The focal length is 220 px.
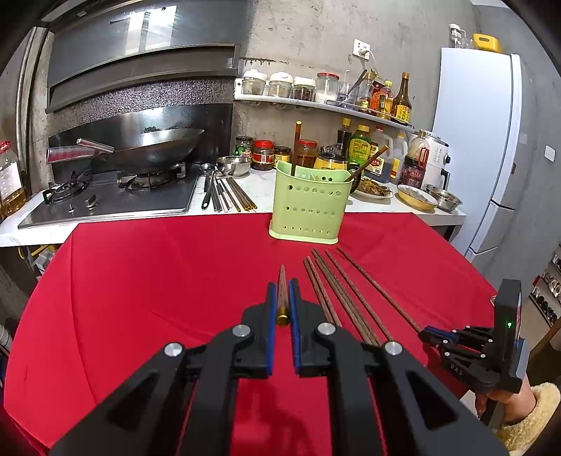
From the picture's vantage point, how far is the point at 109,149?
367 millimetres

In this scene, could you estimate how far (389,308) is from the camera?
29.1 centimetres

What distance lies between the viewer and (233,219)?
462 millimetres

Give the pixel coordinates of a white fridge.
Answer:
(480, 140)

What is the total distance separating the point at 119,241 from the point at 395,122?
42.05 inches

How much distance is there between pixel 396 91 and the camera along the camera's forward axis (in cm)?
77.3

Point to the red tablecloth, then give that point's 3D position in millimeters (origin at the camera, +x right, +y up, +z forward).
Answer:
(158,280), at (-186, -67, 290)

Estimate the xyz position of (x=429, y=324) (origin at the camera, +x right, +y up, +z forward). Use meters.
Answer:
(0.238, -0.140, 0.262)

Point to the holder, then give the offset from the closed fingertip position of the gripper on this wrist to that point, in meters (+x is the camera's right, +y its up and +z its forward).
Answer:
[309,207], offset (0.053, 0.087, 0.256)

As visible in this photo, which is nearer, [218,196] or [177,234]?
[177,234]

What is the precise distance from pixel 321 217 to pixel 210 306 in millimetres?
248

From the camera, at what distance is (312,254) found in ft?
1.29

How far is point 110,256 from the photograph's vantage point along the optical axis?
30.9 centimetres

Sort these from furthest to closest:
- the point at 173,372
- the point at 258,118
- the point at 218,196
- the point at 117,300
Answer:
the point at 258,118 → the point at 218,196 → the point at 117,300 → the point at 173,372

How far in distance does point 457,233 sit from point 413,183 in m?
0.40

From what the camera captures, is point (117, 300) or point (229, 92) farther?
point (229, 92)

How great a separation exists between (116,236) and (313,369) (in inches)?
18.16

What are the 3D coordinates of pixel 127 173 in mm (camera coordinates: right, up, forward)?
(-435, 180, 482)

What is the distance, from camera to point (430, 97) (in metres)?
0.80

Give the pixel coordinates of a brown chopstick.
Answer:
(281, 284)

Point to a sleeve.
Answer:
(525,420)

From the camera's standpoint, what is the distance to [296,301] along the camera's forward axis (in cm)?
9.8
